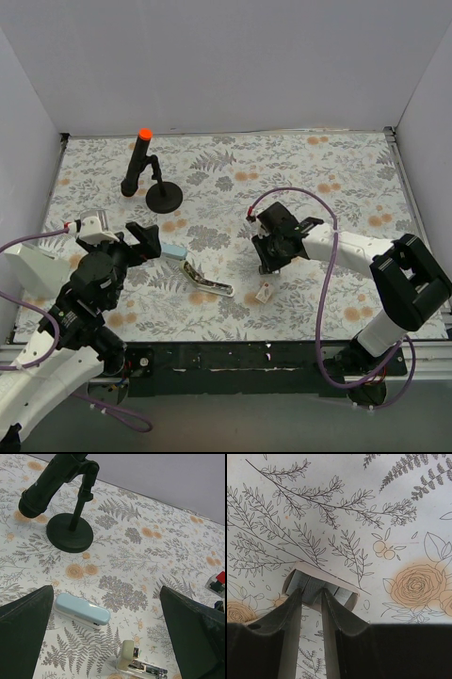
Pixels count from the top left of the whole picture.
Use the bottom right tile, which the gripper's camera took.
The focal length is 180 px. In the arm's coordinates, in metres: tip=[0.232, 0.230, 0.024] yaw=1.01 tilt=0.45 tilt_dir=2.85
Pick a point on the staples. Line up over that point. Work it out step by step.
Staples: pixel (312, 583)
Where the gripper would land: (313, 587)
Error right in the picture ≈ 0.000 m
Error up in the picture ≈ 0.004 m
Picture right, in the arm's axes = (cos(yaw), sin(yaw)) = (cos(1.01), sin(1.01)) = (0.532, 0.847)
Picture up, in the arm's axes = (-sin(yaw), cos(yaw)) = (-0.847, 0.532)
Move = error right × picture right + error up × picture up = 0.000 × (0.532, 0.847) + 0.004 × (-0.847, 0.532) = (-0.003, 0.002) m
Goal = tip + move = (0.232, 0.230) + (-0.003, 0.002) = (0.229, 0.232) m
Distance to move = √((-0.003)² + 0.002²) = 0.004 m
Lined up before moving (within 0.02 m)? 0.004 < 0.02, so yes
